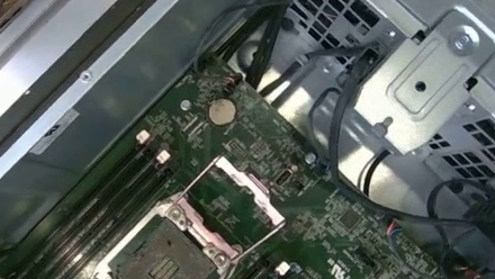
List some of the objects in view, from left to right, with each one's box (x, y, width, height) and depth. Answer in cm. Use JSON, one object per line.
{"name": "black cable", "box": [191, 0, 99, 74], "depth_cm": 29.9}
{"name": "black cable", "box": [259, 46, 110, 51], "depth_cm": 34.6}
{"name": "black cable", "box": [362, 148, 30, 49], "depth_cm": 33.3}

